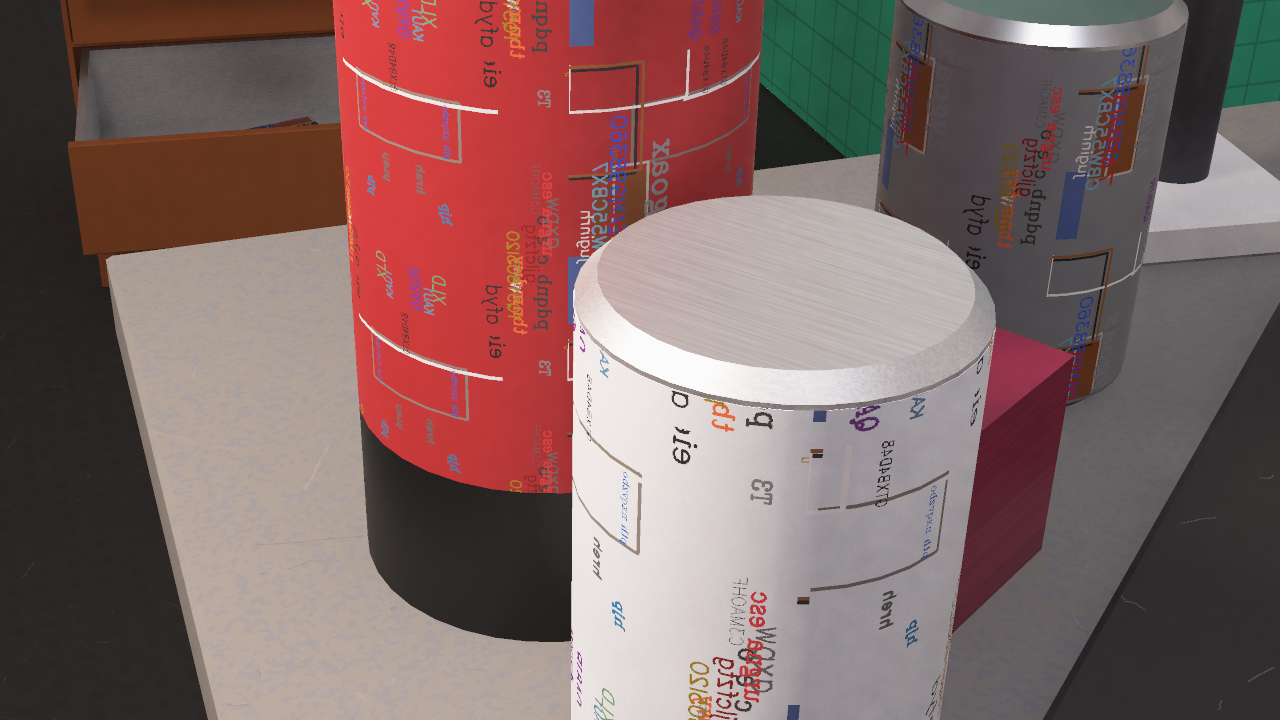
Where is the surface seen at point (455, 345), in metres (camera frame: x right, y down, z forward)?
(-0.037, -0.003, 0.359)

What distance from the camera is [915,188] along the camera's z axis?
0.462 metres

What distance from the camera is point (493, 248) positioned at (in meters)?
0.345

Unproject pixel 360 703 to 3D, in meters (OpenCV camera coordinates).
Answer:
(-0.059, 0.073, 0.374)

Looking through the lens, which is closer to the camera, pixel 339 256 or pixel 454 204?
pixel 454 204

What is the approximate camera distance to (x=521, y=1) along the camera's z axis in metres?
0.319

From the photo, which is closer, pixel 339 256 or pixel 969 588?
pixel 969 588

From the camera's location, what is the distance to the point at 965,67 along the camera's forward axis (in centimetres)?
43.6

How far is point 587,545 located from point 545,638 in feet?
0.258

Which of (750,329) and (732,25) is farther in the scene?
(732,25)

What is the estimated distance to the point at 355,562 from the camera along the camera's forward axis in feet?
1.367

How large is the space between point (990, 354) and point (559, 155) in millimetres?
89

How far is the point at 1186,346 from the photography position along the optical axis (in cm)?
51.7

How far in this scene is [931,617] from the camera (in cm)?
31.8

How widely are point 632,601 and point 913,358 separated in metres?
0.068

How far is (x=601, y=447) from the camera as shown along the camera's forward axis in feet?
0.999

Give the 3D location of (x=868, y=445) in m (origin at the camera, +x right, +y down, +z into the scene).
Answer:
(0.037, 0.014, 0.286)

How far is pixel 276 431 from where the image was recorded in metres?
0.465

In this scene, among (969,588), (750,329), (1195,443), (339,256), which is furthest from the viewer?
(339,256)

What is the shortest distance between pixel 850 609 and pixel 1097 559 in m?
0.143

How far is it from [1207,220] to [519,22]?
311 mm

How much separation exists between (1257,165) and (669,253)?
348mm

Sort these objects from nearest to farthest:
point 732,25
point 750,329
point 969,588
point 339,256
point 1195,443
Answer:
point 750,329
point 732,25
point 969,588
point 1195,443
point 339,256
